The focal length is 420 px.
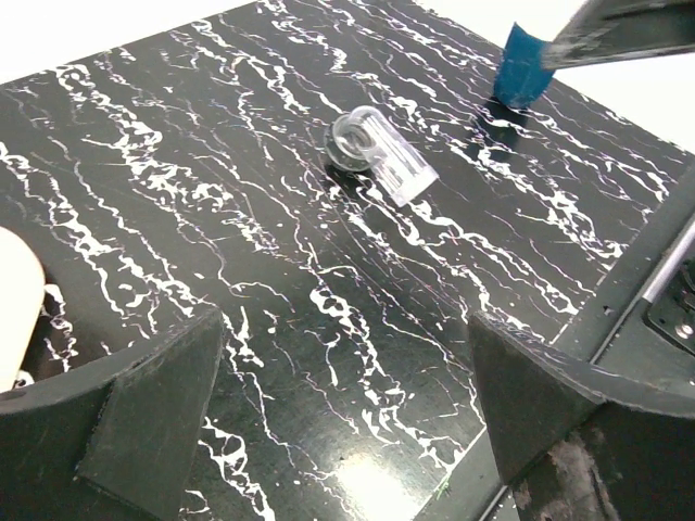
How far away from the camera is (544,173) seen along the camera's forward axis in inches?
22.08

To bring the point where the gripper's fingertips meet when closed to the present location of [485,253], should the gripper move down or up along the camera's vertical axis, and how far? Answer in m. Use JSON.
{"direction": "up", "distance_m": 0.032}

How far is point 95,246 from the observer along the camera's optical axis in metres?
0.428

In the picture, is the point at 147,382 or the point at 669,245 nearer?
the point at 147,382

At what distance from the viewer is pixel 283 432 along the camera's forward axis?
350mm

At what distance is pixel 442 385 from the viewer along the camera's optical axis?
0.386m

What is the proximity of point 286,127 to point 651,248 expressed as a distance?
0.482 m

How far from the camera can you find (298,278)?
0.432 metres

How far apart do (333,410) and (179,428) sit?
0.267 meters

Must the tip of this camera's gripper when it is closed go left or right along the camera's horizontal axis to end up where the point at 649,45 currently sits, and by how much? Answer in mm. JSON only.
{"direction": "right", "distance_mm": 163}

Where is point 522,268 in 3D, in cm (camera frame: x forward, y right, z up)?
(46.9, 19.3, -0.5)

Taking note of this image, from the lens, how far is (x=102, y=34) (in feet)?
1.960

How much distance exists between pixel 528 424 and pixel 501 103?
63.3 cm

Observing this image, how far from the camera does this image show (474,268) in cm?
46.2

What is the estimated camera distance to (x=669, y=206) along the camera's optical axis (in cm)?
55.4

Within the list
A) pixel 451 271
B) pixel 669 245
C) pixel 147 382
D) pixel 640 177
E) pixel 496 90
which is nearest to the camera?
pixel 147 382

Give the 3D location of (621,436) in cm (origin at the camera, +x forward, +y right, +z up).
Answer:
(6.7, 4.3, -2.7)

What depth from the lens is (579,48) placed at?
23.9cm

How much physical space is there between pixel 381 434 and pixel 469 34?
0.697 m

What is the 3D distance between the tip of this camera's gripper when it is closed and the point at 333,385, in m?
0.243

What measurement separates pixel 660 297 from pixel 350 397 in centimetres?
35.9

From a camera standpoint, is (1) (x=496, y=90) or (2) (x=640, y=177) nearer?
(2) (x=640, y=177)

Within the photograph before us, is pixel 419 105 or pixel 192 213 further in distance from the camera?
pixel 419 105

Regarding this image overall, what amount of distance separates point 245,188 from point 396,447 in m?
0.321

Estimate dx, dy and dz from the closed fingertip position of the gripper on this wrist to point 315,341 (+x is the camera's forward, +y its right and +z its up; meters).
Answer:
(0.248, -0.030, -0.053)

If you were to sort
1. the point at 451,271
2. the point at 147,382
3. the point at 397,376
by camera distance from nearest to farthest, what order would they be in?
1. the point at 147,382
2. the point at 397,376
3. the point at 451,271

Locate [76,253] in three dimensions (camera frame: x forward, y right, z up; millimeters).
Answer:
(421, -273, 11)
